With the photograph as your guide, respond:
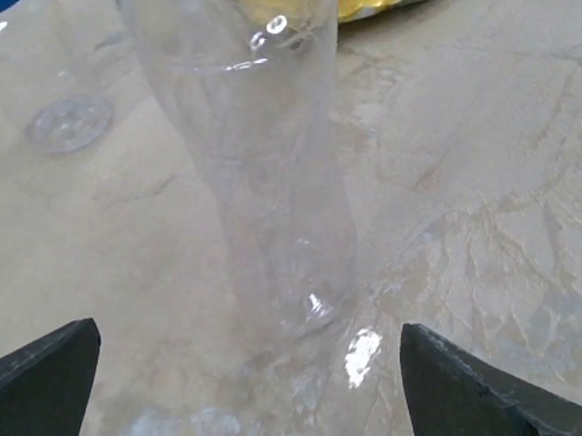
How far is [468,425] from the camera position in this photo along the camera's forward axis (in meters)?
0.098

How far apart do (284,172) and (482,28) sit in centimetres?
18.3

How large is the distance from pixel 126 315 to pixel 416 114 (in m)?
0.203

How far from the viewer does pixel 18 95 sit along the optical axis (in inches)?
11.93

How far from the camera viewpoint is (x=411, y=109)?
32.4cm

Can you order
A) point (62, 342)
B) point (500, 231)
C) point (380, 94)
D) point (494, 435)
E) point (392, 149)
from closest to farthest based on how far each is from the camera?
point (494, 435)
point (62, 342)
point (500, 231)
point (392, 149)
point (380, 94)

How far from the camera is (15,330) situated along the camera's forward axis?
253 millimetres

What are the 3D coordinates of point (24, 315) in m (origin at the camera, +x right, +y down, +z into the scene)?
(-0.135, 0.050, 0.258)

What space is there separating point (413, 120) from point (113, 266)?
0.632ft

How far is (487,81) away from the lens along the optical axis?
0.334 m

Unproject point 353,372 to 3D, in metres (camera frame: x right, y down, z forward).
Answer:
(0.027, 0.066, 0.222)

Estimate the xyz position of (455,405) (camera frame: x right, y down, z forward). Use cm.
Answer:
(3.4, 3.8, 10.5)

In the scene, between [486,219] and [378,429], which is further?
[486,219]

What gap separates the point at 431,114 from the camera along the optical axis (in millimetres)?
320

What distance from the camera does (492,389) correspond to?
9.5 cm

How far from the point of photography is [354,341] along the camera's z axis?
230mm

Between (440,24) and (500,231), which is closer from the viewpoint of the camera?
(500,231)

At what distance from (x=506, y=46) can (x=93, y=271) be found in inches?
11.63

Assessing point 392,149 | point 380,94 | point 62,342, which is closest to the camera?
point 62,342

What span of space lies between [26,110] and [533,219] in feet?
0.956

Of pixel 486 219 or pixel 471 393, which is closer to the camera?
pixel 471 393

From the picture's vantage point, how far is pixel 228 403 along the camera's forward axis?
0.716 ft

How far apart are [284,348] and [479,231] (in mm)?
113
